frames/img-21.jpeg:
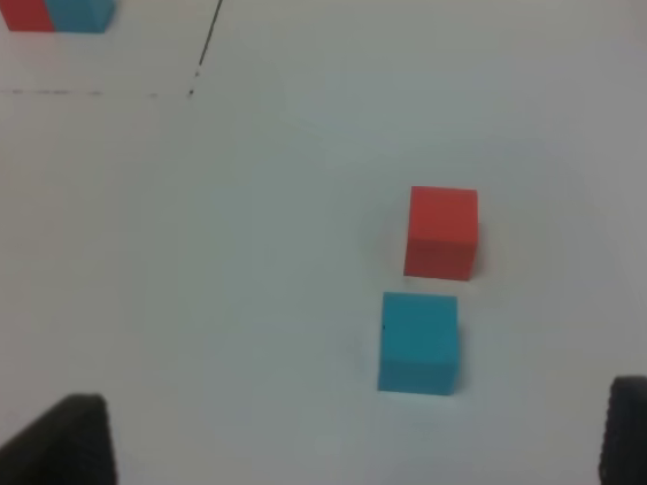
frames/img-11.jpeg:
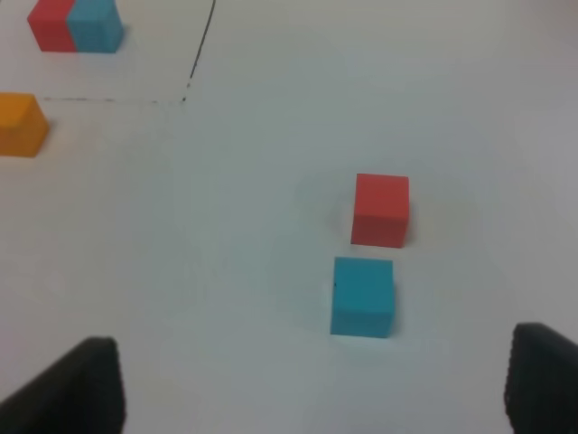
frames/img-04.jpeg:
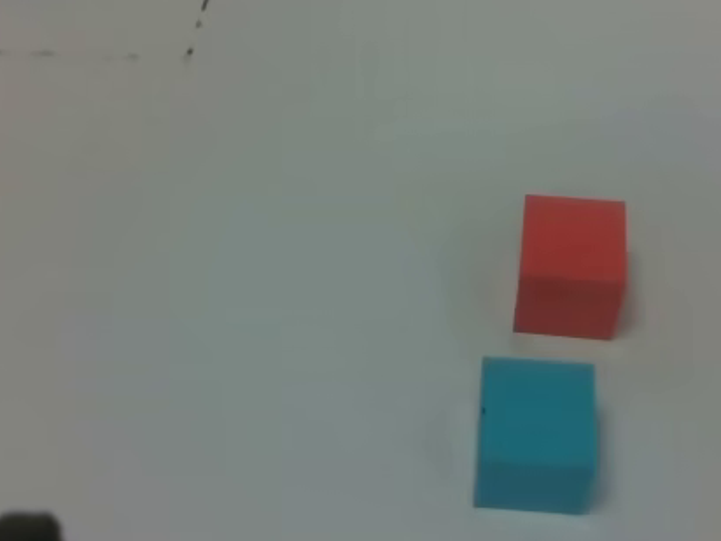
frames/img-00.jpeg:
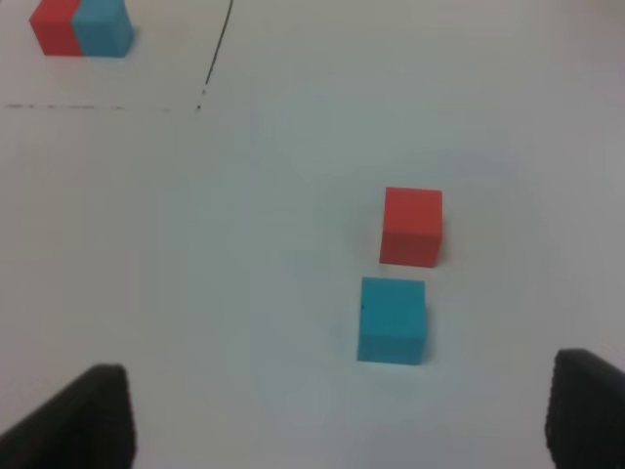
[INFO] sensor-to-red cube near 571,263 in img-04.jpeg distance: 38.3cm
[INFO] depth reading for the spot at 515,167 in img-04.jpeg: 47.4cm
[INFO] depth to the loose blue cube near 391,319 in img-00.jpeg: 34.9cm
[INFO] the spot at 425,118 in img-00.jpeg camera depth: 51.6cm
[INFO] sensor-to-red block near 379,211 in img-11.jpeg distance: 38.5cm
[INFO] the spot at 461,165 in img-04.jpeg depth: 47.7cm
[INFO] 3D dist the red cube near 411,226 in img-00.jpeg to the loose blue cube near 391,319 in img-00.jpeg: 7.0cm
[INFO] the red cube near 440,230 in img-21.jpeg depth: 38.6cm
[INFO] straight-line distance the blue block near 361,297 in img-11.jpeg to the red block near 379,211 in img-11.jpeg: 6.9cm
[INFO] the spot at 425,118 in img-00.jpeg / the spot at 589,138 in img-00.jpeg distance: 13.5cm
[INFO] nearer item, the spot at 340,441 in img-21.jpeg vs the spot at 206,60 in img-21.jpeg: the spot at 340,441 in img-21.jpeg
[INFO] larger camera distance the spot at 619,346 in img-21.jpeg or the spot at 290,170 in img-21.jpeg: the spot at 290,170 in img-21.jpeg
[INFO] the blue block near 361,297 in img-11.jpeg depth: 34.9cm
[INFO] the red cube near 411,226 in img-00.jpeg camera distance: 38.5cm
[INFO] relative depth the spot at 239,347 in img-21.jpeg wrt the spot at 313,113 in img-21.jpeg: -12.8cm
